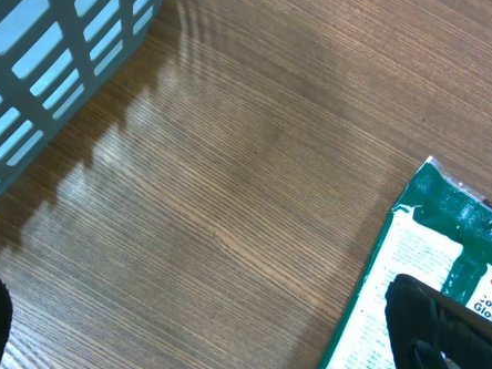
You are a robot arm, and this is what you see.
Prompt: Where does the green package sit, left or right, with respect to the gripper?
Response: right

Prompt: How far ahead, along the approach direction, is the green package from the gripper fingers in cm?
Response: 13.7

